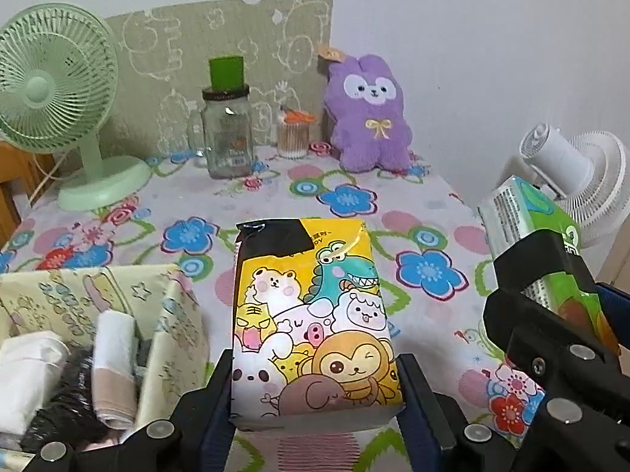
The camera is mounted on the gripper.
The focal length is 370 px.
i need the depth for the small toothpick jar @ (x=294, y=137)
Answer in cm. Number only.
60.6
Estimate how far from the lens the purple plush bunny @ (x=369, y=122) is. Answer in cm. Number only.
55.7
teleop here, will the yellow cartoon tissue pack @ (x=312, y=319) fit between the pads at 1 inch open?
no
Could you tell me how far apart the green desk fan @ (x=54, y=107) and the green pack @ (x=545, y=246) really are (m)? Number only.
0.515
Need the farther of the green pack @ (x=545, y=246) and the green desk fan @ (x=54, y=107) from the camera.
green desk fan
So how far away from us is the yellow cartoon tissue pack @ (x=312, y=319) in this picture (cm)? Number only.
11.1
